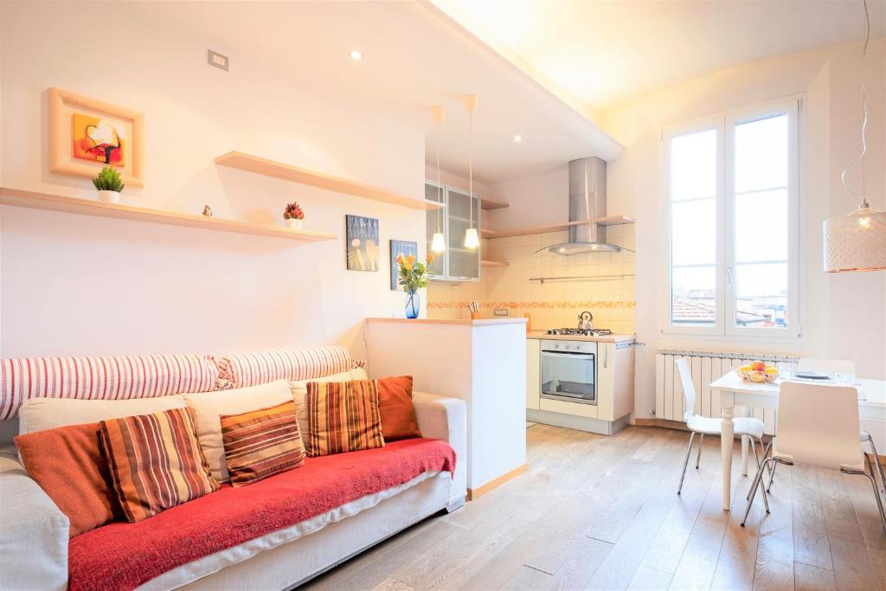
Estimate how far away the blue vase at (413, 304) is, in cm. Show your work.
Endpoints: (413, 291), (411, 318)
Physical size ≈ 19.8 cm
Apparent size = √((413 - 411)² + (318 - 291)²) = 27 px
Focal length ≈ 460 px
Distance = focal length × physical size / apparent size = 460 × 19.8 / 27 = 337.3 cm
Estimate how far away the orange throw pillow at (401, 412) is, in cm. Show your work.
Endpoints: (393, 376), (401, 440)
Physical size ≈ 37.2 cm
Apparent size = √((401 - 393)² + (440 - 376)²) = 64 px
Distance = focal length × physical size / apparent size = 460 × 37.2 / 64 = 267.4 cm
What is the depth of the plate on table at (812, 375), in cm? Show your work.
Endpoints: (794, 374), (830, 377)
Physical size ≈ 20.9 cm
Apparent size = √((830 - 794)² + (377 - 374)²) = 36 px
Distance = focal length × physical size / apparent size = 460 × 20.9 / 36 = 267.1 cm
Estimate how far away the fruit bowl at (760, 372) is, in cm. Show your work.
Endpoints: (736, 372), (778, 372)
Physical size ≈ 24.5 cm
Apparent size = 778 - 736 = 42 px
Distance = focal length × physical size / apparent size = 460 × 24.5 / 42 = 268.3 cm
